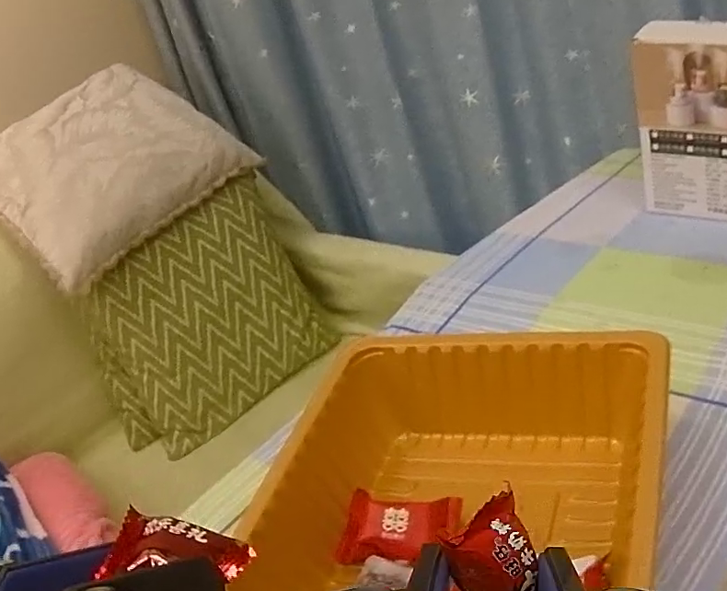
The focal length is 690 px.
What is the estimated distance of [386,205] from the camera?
4.324 ft

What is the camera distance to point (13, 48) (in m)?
1.274

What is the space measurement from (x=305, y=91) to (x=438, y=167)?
1.122 ft

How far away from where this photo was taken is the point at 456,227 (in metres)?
1.277

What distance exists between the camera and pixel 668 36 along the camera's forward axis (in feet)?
1.877

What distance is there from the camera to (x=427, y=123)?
3.958 feet

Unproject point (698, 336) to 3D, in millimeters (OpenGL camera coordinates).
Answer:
(246, -26, -466)

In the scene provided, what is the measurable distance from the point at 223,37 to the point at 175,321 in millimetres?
611

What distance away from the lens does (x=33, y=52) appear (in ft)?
4.295

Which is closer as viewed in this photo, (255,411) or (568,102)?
(568,102)

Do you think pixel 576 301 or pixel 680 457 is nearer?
pixel 680 457

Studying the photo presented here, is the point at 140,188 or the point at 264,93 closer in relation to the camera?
the point at 140,188

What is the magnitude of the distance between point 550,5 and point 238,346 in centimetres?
73.6

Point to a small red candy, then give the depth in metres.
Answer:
(499, 572), 0.131 metres

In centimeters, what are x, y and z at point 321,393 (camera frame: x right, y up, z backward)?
(-2.7, -6.1, -43.3)

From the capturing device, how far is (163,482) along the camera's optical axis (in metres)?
1.083

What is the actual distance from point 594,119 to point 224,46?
0.800m

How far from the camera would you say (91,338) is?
44.96 inches
